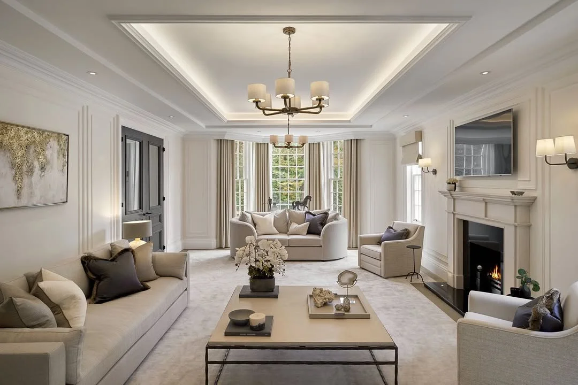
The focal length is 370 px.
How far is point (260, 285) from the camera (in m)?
3.31
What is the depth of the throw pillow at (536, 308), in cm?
212.5
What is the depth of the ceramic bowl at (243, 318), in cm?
259.3
